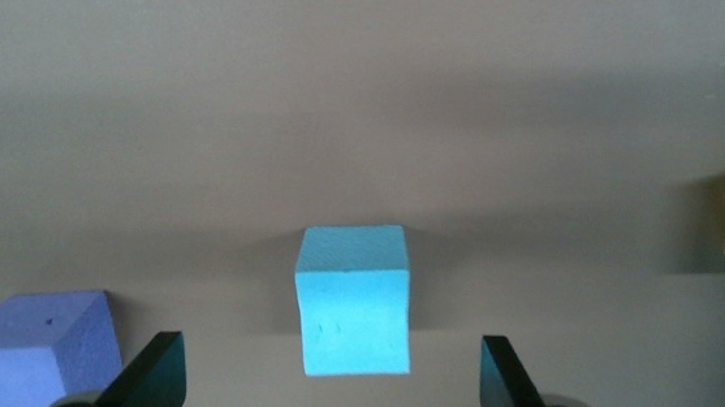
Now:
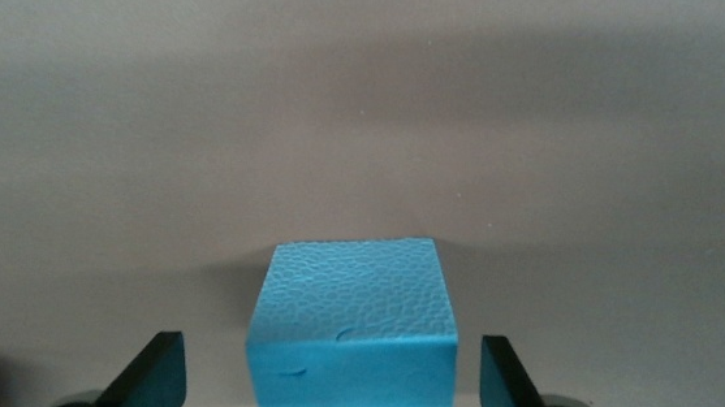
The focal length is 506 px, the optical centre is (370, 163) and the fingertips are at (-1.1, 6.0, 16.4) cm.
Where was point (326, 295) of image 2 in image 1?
[338, 254]
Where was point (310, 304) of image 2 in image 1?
[329, 258]
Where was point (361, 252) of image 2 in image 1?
[358, 232]
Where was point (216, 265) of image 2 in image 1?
[269, 239]
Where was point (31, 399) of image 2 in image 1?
[144, 333]
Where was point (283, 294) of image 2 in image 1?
[313, 252]
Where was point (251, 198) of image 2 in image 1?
[292, 197]
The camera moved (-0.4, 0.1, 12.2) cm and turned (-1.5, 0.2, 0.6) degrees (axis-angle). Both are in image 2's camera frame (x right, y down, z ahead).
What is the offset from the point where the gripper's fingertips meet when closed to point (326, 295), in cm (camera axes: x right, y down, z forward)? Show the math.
In image 1: (338, 254)
Lens distortion: small
With the camera's turn undone = (338, 254) rotated by (1.5, -0.2, -0.6) degrees = (337, 241)
Disparity in y = 241 - 295 = -54 px
Pixels from centre = 241 - 163 = 78 px
Depth = (focal length × move down - pixels from centre × move ahead) / disparity = (506 × 0.1 - 78 × 12.2) / (-54) = (50.6 - 951.6) / (-54) = -901 / (-54) = 16.7 cm
Right of the camera = (x - centre x) × depth / focal length = (326 - 370) × 16.7 / 506 = -1.5 cm
Down from the camera = (y - centre y) × depth / focal length = (295 - 163) × 16.7 / 506 = 4.4 cm
From the fingertips = (right, down, depth) - fingertips = (-1.5, 4.4, 16.7) - (-1.1, 6.0, 16.4) = (-0.4, -1.6, 0.3) cm
If I closed now, would that point be between the fingertips? maybe
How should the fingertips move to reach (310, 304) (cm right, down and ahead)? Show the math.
In image 1: (329, 258)
Lens distortion: small
With the camera's turn undone = (329, 258) rotated by (1.5, -0.2, -0.6) degrees = (328, 245)
Disparity in y = 245 - 304 = -59 px
Pixels from centre = 245 - 163 = 82 px
Depth = (focal length × move down - pixels from centre × move ahead) / disparity = (506 × 0.1 - 82 × 12.2) / (-59) = (50.6 - 1000.4) / (-59) = -949.8 / (-59) = 16.1 cm
Right of the camera = (x - centre x) × depth / focal length = (310 - 370) × 16.1 / 506 = -1.9 cm
Down from the camera = (y - centre y) × depth / focal length = (304 - 163) × 16.1 / 506 = 4.5 cm
From the fingertips = (right, down, depth) - fingertips = (-1.9, 4.5, 16.1) - (-1.1, 6.0, 16.4) = (-0.8, -1.5, -0.3) cm
If I closed now, would that point be between the fingertips? maybe
